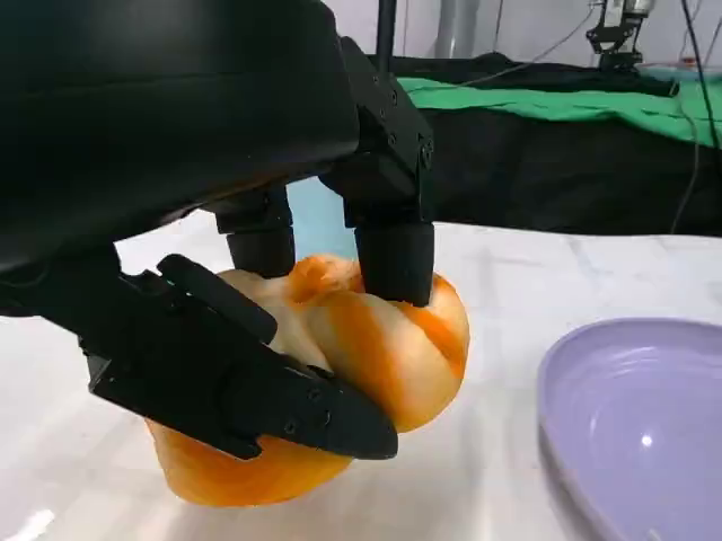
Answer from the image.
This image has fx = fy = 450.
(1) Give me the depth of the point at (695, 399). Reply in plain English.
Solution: Along the camera's viewing axis, the point at (695, 399) is 22.8 centimeters out.
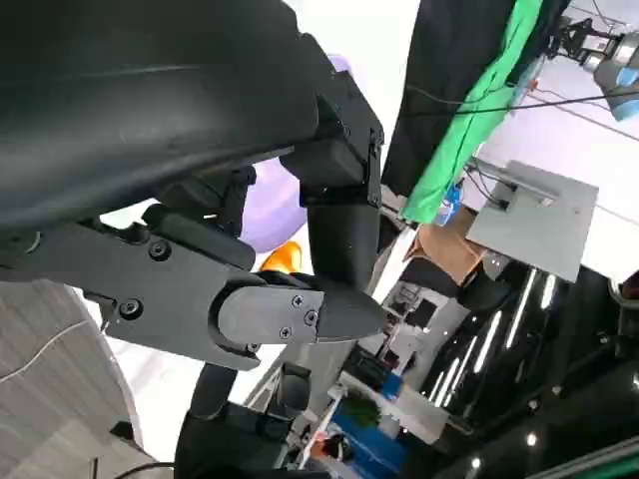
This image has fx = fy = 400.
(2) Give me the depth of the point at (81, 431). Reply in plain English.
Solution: Along the camera's viewing axis, the point at (81, 431) is 160.4 centimeters out.
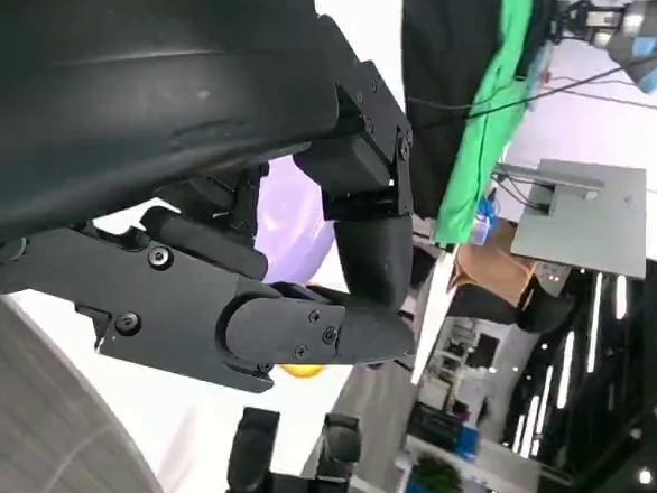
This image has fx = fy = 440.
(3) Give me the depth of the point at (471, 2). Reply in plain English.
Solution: Along the camera's viewing axis, the point at (471, 2) is 69.3 centimeters out.
